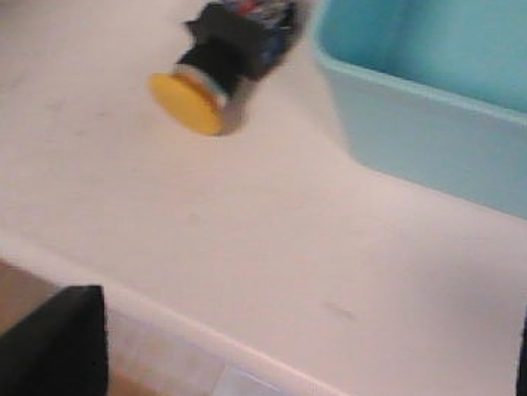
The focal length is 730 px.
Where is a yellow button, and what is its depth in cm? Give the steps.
Pixel: (185, 99)
Opposite edges: (158, 73), (218, 133)
Span in pixels = √((218 − 158)² + (133 − 73)²) = 85 px
Real span ≈ 3.7 cm
Distance from the camera = focal length × real span / span in pixels = 730 × 3.7 / 85 = 31.8 cm
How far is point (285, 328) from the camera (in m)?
0.305
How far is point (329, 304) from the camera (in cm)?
30.9
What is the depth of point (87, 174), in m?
0.338
